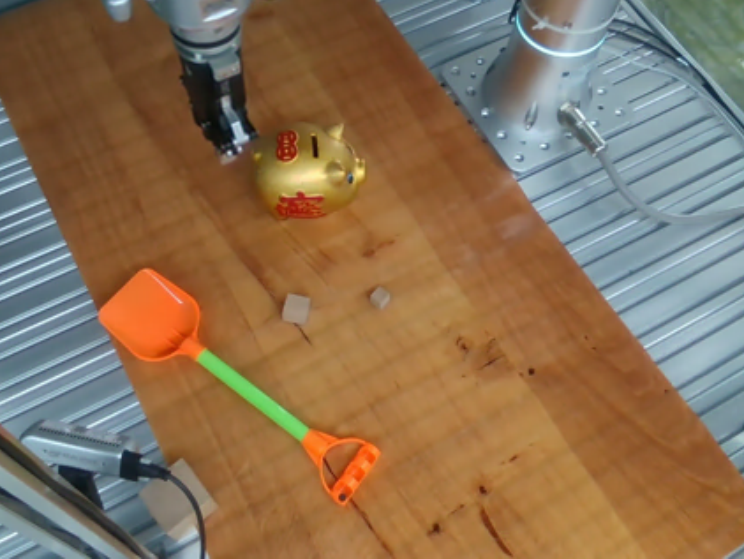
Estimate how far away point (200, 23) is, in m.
0.733
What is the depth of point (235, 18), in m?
0.748
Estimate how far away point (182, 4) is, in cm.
71.4
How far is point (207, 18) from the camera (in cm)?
73.0
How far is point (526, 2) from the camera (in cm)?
106.5
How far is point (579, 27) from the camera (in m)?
1.034
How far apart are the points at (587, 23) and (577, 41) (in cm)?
3.2
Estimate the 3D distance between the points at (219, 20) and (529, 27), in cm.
49.8
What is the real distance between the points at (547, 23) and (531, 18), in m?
0.027
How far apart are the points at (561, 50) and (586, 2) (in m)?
0.086
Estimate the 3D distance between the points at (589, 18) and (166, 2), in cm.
55.7
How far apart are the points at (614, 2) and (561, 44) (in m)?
0.083
